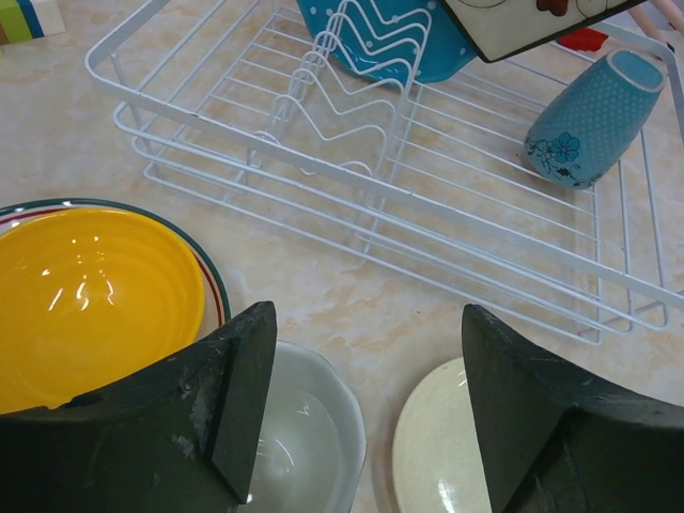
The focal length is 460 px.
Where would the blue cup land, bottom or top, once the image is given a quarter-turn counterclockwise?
Top
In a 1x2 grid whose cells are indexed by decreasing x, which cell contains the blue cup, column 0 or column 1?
Column 0
